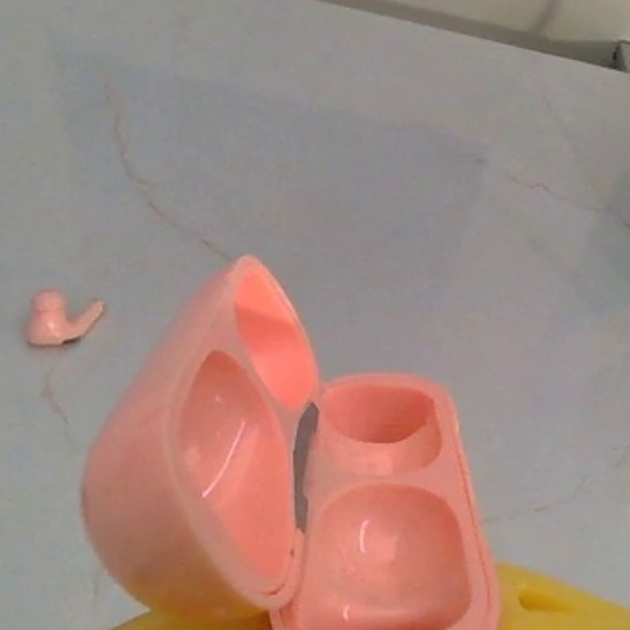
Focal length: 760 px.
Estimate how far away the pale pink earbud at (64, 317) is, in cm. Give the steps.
True size ≈ 2.6 cm
Edges: (29, 317), (99, 317)
Size in pixels = 99 - 29 = 70 px
Distance = focal length × true size / size in pixels = 760 × 2.6 / 70 = 28.2 cm
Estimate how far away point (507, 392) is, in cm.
31.7
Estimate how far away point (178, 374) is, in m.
0.070
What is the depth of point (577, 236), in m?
0.410
